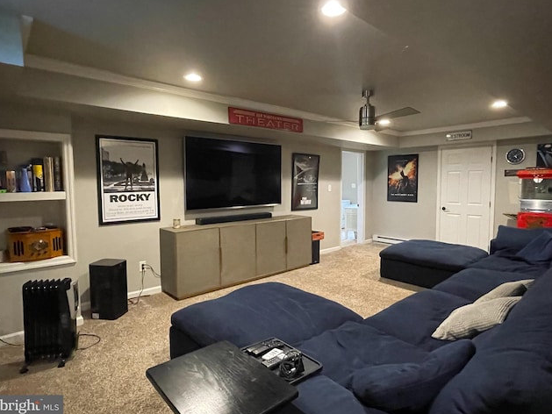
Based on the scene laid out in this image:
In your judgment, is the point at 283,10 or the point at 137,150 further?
the point at 137,150

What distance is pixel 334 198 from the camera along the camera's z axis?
19.9 ft

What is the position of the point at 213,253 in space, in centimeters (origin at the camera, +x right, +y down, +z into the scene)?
(-74, 55, 391)

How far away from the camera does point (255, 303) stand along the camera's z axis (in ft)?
7.43

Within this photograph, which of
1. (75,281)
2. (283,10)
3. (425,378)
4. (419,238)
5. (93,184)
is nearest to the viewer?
(425,378)

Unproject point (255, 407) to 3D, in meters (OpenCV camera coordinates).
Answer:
(-0.06, 0.61, 1.00)

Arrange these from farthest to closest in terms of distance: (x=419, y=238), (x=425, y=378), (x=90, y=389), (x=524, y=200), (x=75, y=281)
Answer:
(x=419, y=238)
(x=524, y=200)
(x=75, y=281)
(x=90, y=389)
(x=425, y=378)

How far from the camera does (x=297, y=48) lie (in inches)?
89.8

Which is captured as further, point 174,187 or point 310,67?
point 174,187

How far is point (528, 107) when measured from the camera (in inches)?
130

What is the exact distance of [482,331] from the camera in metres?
1.70

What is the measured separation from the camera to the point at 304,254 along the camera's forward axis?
495cm

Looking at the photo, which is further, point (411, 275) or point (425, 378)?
point (411, 275)

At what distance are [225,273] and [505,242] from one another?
3.35 metres

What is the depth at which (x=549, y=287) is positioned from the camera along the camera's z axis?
147 centimetres

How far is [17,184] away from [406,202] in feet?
19.8

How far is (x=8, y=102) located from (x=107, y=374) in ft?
7.37

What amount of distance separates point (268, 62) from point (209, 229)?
205cm

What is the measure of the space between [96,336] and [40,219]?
3.93 feet

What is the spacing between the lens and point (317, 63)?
2577mm

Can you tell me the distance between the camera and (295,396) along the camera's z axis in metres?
1.07

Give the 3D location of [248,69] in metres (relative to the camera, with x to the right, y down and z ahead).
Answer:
(-0.22, -1.13, 2.70)

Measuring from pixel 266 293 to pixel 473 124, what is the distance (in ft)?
15.2
